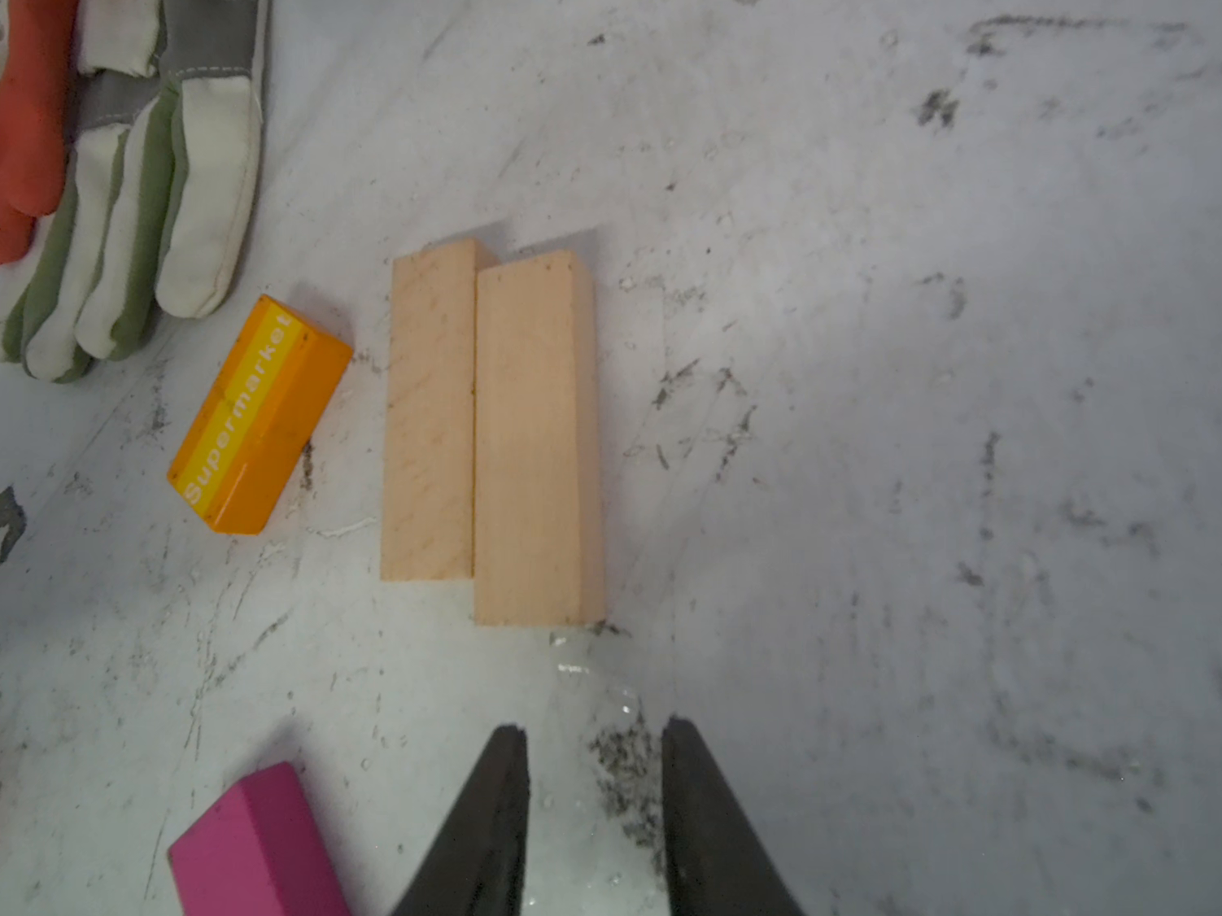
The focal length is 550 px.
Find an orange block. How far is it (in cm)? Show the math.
Position in the image: (259, 425)
Edge pixels: (204, 521), (308, 320)
Apparent span = sqrt((308 - 204)^2 + (521 - 320)^2) = 226 px
Actual span ≈ 5.8 cm
Distance from the camera = focal length * actual span / apparent span = 550 * 5.8 / 226 = 14.1 cm
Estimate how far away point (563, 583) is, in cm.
10.8
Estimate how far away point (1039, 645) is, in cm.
9.1
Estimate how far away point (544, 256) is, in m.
0.123
